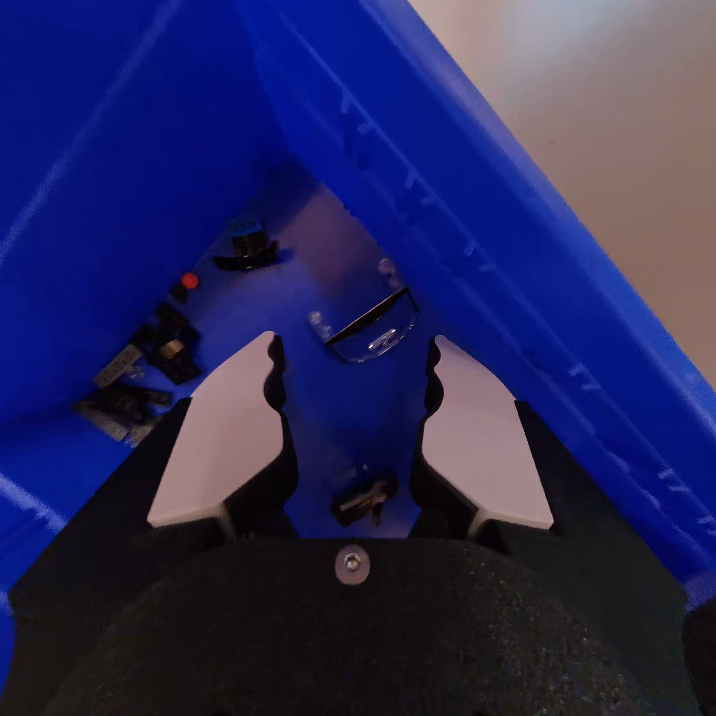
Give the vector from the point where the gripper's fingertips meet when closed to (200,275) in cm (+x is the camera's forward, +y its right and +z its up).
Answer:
(1.2, -8.0, 3.3)

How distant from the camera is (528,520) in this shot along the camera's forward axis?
0.196 ft

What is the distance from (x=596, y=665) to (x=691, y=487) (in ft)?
0.283

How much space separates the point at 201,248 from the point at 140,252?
0.032 m

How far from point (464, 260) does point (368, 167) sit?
0.041m

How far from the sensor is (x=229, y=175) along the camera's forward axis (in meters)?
0.124

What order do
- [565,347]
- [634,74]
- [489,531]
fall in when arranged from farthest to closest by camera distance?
[634,74], [565,347], [489,531]

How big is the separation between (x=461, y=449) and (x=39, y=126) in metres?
0.123

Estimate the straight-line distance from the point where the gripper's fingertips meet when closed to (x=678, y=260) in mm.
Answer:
166

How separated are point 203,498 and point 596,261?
90 millimetres

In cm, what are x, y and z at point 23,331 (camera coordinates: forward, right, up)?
(10.7, -11.9, 0.9)

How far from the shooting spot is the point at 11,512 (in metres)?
0.124

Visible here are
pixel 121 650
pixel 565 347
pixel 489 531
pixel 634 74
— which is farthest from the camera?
pixel 634 74

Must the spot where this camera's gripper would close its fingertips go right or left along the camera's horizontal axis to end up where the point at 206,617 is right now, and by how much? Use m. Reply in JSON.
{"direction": "left", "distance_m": 0.020}

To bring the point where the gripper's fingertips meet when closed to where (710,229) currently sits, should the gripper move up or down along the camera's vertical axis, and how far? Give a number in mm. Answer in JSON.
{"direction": "up", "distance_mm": 53}

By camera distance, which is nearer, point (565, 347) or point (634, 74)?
point (565, 347)

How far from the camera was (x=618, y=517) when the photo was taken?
0.060 m

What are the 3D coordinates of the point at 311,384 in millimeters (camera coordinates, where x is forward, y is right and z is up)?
(168, -26, -15)

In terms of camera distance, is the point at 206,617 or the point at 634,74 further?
the point at 634,74

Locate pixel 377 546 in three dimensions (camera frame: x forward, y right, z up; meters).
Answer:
(0.051, 0.003, -0.032)

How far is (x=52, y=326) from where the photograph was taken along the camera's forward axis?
0.375ft

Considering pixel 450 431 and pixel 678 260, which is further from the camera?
pixel 678 260

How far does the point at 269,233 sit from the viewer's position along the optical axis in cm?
15.0

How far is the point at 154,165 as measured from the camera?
0.095 metres

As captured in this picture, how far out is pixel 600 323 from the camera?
6.5 cm

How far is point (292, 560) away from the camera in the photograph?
0.161 ft

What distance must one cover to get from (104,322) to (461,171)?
156mm
